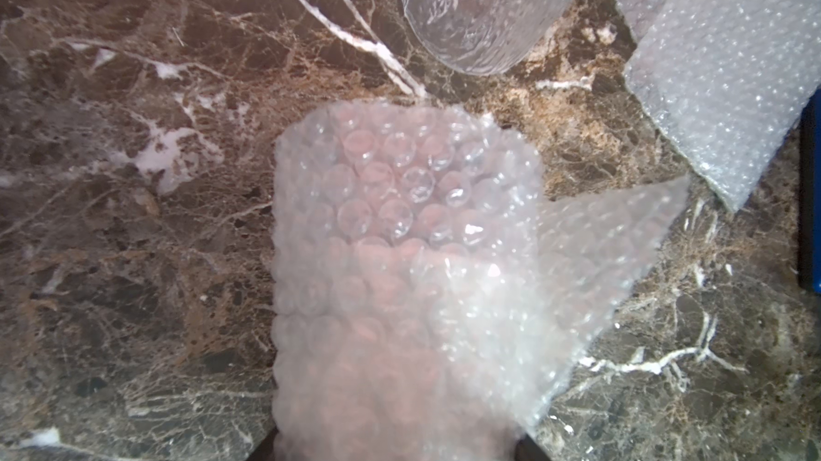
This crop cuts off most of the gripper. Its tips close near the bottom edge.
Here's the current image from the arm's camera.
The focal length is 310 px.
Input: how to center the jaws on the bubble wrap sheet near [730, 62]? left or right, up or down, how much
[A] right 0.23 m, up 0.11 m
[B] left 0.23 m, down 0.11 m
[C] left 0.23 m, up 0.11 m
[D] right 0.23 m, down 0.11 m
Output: A
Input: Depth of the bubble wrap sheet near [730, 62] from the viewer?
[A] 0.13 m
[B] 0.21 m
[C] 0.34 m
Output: B
